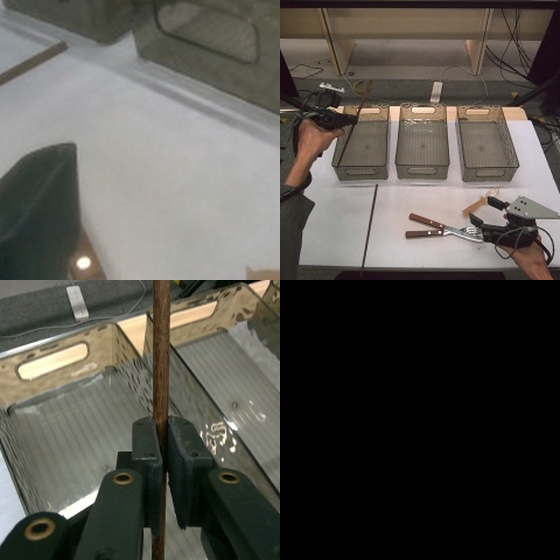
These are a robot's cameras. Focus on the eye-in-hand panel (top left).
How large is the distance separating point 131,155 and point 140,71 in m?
0.09

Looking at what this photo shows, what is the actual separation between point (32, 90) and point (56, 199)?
27.6 cm

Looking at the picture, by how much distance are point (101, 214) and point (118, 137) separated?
62mm

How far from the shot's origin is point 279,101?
10.88 inches

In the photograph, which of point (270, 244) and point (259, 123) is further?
point (259, 123)

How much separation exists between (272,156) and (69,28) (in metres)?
0.22

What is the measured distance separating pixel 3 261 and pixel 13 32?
38.6 centimetres

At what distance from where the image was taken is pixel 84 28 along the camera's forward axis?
389 mm

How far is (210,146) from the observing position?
275mm

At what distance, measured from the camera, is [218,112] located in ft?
0.97

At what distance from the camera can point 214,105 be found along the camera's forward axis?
30.3 centimetres

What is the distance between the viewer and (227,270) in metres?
0.21

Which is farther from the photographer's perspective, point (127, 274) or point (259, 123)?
point (259, 123)

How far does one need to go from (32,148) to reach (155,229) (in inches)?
4.18

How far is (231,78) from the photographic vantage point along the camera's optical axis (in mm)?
296

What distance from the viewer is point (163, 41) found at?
328mm

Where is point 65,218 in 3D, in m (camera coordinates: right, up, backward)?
(-0.014, -0.015, -0.090)

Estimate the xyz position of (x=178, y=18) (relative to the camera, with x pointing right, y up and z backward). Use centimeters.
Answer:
(2.6, 7.9, -30.2)

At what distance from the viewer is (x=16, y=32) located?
424 mm

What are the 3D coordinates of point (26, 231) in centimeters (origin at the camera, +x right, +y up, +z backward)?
(-1.7, -1.4, -7.1)
